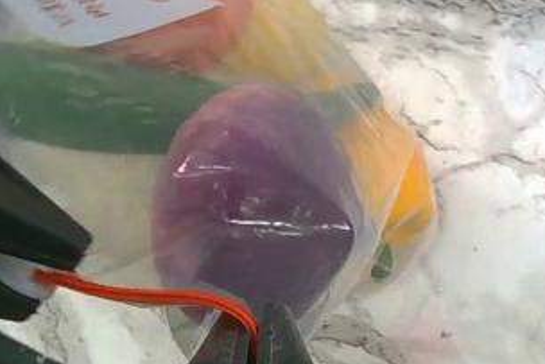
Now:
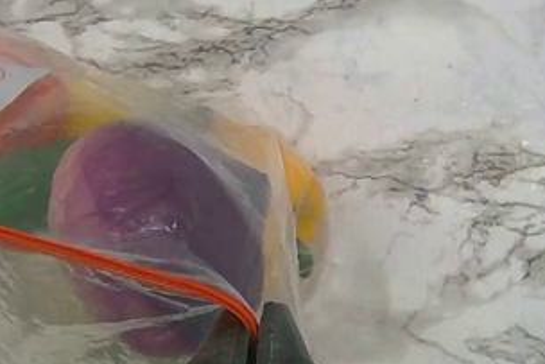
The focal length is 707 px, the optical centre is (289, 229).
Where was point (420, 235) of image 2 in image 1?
out of view
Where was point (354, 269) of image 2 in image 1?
[527, 277]
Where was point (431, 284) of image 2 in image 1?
out of view
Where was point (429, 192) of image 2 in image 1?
out of view
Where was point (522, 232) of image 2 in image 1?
out of view
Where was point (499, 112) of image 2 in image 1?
out of view
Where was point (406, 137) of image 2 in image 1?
out of view
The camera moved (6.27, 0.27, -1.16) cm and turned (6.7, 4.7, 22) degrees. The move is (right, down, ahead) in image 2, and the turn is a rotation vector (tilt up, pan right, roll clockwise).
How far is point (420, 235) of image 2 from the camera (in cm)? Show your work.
In image 1: out of view, so can't triangulate
Estimated depth ~ 35.5 cm
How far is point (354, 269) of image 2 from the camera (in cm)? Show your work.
In image 1: (527, 277)
Lens distortion: small
With the camera's turn undone = (527, 277) rotated by (-6.7, -4.7, -22) degrees = (483, 276)
Shift in x = 483 - 354 = 129 px
Pixels from centre = 483 - 289 = 194 px
Depth = (focal length * move right - pixels from centre * move ahead) / shift = (707 * 6.27 - 194 * (-1.16)) / 129 = (4432.89 - (-225.04)) / 129 = 4657.93 / 129 = 36.1 cm
